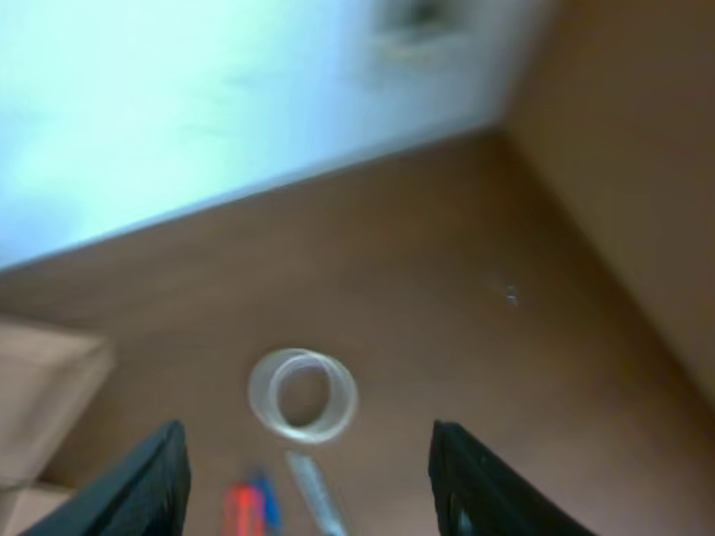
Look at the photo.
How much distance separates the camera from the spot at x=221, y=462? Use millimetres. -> Its depth is about 483 mm.
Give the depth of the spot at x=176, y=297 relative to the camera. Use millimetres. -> Depth: 563 mm.
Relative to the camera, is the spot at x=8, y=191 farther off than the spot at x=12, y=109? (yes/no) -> yes
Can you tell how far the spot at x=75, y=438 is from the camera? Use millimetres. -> 477 mm from the camera.
